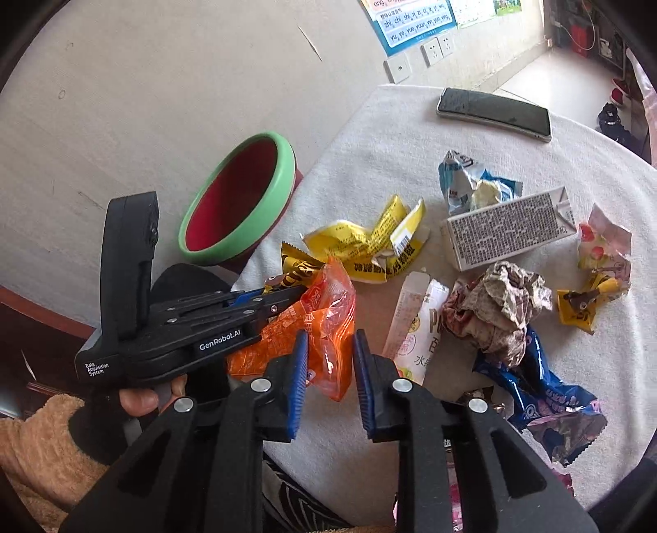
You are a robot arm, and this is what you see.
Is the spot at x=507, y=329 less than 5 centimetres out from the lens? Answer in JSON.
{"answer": false}
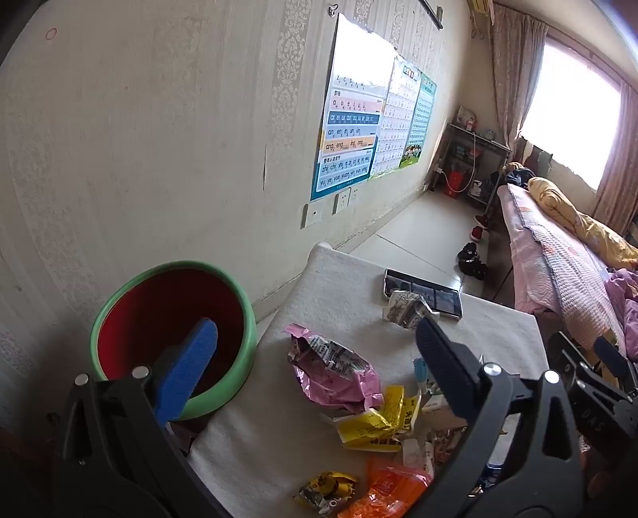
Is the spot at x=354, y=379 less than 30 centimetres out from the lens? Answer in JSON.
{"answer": true}
